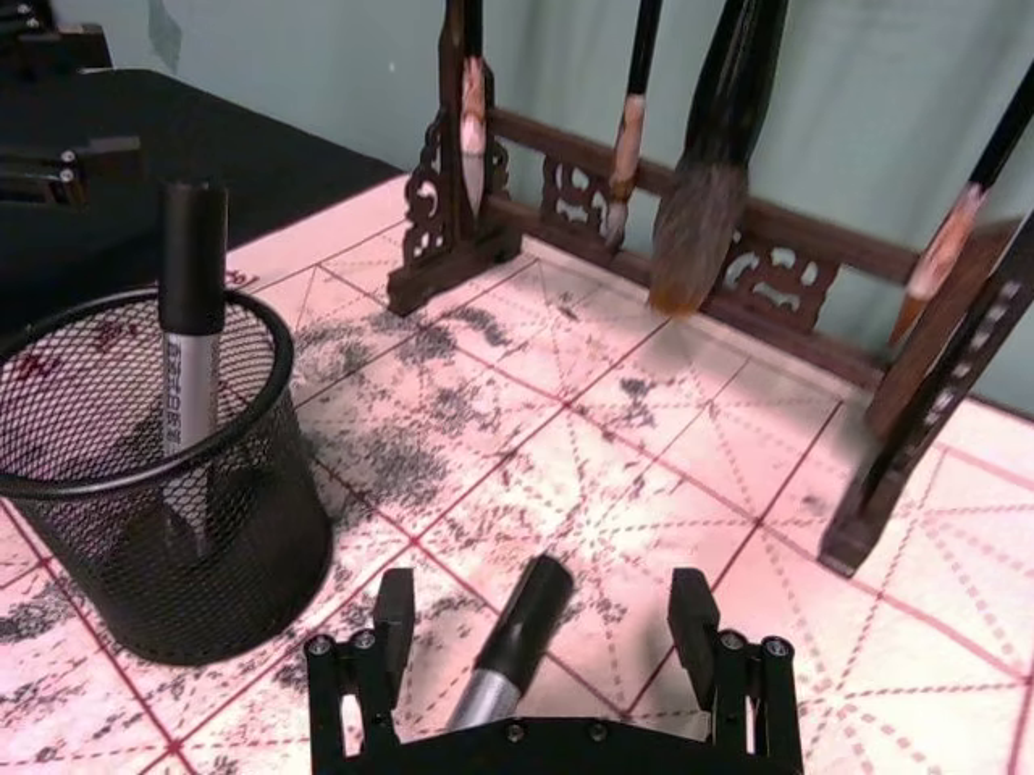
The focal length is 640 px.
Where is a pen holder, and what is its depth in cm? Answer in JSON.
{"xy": [163, 486], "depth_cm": 16.3}
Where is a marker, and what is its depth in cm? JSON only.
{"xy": [512, 635], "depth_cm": 20.8}
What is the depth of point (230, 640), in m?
0.211
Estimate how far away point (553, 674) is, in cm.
21.6
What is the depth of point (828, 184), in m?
0.328
